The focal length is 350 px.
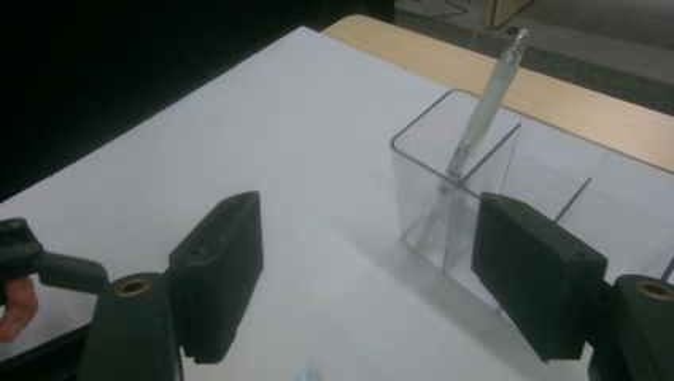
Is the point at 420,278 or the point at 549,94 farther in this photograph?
the point at 549,94

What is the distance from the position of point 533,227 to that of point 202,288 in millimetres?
71

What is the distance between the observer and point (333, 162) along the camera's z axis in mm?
327

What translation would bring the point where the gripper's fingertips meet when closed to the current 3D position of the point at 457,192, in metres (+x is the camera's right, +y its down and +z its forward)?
(0.048, -0.005, 0.052)

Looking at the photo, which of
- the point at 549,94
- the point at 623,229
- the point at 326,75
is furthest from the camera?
the point at 326,75

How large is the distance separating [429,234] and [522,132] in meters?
0.079

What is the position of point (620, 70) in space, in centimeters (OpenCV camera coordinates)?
(108.6, -45.9, 131.1)

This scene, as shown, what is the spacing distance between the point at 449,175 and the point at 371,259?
87mm

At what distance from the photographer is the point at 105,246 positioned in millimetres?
309

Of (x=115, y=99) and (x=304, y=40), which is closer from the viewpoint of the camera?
(x=304, y=40)

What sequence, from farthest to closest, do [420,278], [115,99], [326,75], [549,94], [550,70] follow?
[550,70], [115,99], [326,75], [549,94], [420,278]

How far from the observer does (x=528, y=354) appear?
20.2 cm

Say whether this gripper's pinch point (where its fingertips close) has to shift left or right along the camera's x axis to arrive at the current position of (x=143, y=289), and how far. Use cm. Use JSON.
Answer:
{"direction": "left", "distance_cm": 4.3}

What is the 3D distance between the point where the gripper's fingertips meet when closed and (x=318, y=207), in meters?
0.186

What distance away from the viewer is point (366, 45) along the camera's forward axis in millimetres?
479

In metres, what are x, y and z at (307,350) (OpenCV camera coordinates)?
(-0.019, 0.105, 0.226)

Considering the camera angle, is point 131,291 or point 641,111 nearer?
point 131,291

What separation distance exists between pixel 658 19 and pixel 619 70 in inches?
15.93

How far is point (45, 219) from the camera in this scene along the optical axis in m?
0.343

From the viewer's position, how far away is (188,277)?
63 mm

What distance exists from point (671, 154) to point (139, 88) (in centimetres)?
81.7

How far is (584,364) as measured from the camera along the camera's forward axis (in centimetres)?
19.6

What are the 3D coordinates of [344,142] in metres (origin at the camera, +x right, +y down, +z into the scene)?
(0.008, -0.048, 0.341)

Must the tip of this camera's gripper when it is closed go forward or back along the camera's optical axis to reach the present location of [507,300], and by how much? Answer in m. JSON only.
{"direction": "back", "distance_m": 0.028}

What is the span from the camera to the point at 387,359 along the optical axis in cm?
21.4

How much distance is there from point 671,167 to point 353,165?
26.2cm

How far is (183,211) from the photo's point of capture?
320 mm
